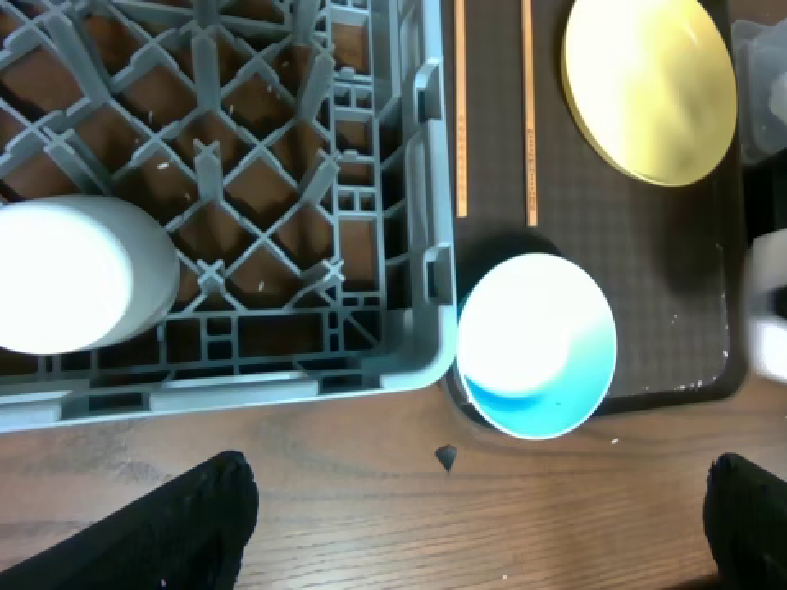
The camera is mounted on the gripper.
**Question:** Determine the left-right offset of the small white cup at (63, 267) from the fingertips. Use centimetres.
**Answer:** Left 15.2 cm

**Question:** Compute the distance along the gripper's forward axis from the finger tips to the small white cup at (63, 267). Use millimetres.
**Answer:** Around 110 mm

